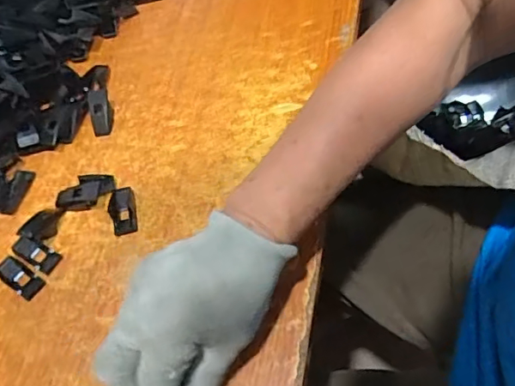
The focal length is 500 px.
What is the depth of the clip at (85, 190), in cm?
42.0
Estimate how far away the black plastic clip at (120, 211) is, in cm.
41.4
